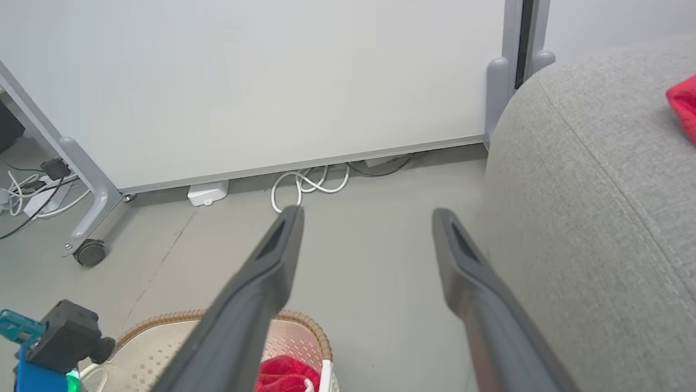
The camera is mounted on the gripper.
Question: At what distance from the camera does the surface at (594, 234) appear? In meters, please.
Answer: about 0.183 meters

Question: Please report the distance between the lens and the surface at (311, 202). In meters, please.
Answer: about 0.767 meters

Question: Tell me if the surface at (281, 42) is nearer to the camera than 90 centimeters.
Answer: yes

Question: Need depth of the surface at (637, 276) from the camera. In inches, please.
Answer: about 6.0 inches

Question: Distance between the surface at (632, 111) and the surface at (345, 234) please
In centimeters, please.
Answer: about 52.2 centimeters

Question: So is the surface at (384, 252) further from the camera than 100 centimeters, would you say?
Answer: no

